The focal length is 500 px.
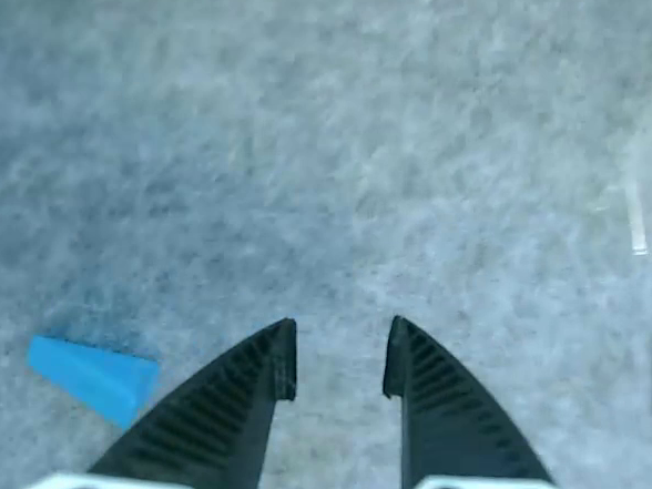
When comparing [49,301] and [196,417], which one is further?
[49,301]

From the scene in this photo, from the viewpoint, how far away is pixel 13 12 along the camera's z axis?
4.98 inches

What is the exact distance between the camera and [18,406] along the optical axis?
0.449ft

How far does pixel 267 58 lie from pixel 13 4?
65mm

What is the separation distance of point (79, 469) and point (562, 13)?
0.189 metres

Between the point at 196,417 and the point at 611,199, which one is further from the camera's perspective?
the point at 611,199

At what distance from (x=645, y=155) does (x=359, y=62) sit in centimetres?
9.2

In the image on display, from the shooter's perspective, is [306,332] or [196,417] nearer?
[196,417]

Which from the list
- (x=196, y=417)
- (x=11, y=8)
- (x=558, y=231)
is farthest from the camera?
(x=558, y=231)

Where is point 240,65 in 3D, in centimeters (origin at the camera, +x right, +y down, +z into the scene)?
(-2.3, -4.8, 13.4)

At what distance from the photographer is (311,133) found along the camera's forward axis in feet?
0.454

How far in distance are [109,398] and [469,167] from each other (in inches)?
4.52

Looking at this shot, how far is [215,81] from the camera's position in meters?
0.134

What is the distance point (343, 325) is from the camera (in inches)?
5.71

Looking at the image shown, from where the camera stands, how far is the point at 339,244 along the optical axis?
143 millimetres

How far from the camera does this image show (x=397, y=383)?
103mm

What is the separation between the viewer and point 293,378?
115 mm

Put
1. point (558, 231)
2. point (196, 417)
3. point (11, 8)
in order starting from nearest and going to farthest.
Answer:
point (196, 417), point (11, 8), point (558, 231)

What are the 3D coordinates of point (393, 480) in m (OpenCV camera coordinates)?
(0.020, 0.072, 0.152)

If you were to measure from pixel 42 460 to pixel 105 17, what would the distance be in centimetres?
12.1

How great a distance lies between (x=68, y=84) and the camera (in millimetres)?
130

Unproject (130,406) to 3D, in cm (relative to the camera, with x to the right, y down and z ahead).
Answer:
(-4.8, 4.0, 12.4)

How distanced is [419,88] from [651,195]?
80 mm
